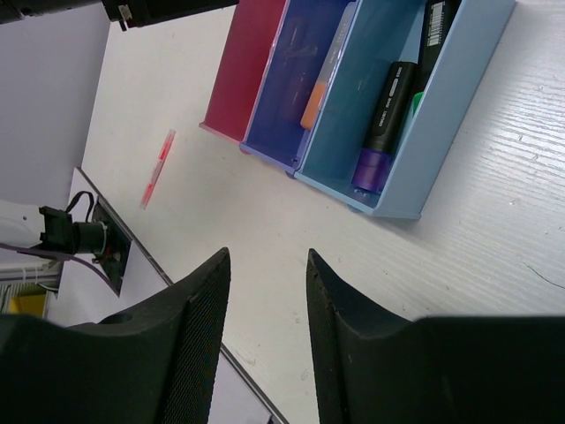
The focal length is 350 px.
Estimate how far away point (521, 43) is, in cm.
22.9
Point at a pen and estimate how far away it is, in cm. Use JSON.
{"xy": [169, 139], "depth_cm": 55.1}
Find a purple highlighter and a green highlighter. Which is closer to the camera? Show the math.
Purple highlighter: pixel (380, 146), depth ≈ 28.2 cm
Green highlighter: pixel (440, 13), depth ≈ 25.1 cm
Depths: 25.1 < 28.2
Closer: green highlighter
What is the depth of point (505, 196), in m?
0.231
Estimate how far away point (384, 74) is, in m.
0.282
